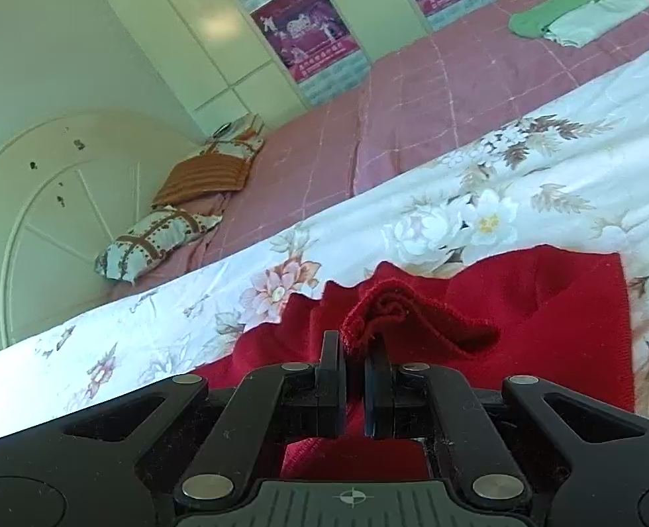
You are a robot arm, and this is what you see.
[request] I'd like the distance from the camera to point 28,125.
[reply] Roughly 157.5 cm from the viewpoint.
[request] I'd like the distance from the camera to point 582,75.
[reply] Roughly 91.1 cm from the viewpoint.
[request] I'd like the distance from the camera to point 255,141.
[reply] Roughly 207.9 cm from the viewpoint.
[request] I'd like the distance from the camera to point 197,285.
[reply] Roughly 58.9 cm from the viewpoint.
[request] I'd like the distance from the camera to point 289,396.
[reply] Roughly 9.6 cm from the viewpoint.
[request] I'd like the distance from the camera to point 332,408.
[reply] Roughly 9.6 cm from the viewpoint.
